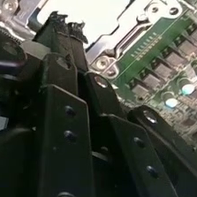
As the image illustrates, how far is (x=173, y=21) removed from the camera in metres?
0.217

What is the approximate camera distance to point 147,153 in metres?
0.095

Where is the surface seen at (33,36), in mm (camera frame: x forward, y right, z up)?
(210, -40, 38)

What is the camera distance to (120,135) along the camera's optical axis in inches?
3.81

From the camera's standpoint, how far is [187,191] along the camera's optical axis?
105mm

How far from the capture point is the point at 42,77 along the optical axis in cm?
11.0

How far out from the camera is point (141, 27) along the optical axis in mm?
212

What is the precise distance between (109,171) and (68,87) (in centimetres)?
3.0

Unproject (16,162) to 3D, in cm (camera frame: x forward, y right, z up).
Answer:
(7.7, -1.8, -1.4)

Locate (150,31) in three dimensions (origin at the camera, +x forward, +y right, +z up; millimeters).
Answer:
(220, 31, 41)

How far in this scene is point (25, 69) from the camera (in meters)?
0.113

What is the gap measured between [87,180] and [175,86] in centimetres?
18.4

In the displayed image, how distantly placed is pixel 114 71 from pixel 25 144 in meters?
0.159

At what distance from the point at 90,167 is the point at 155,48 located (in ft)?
0.527

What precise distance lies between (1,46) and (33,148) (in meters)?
0.039

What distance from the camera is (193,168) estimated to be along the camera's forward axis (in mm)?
109

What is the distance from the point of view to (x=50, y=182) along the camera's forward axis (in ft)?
0.224
